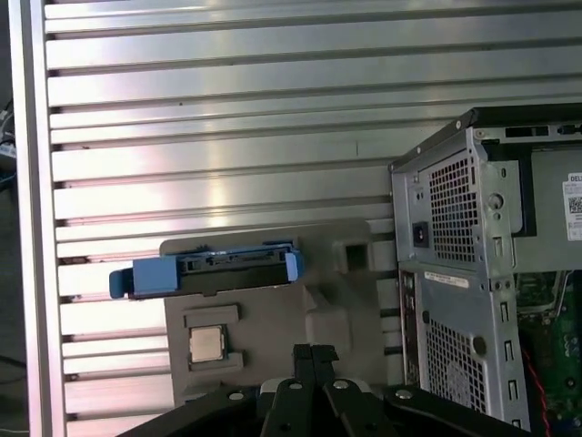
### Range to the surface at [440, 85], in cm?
Approximately 39.1 centimeters.

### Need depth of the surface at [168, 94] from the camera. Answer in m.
The surface at [168, 94] sits about 0.384 meters away.

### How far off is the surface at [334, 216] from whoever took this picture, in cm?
Approximately 38.1 centimeters.

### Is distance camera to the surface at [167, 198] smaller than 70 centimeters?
yes

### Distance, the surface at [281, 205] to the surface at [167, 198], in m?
Straight line: 0.120 meters.

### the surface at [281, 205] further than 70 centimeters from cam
no

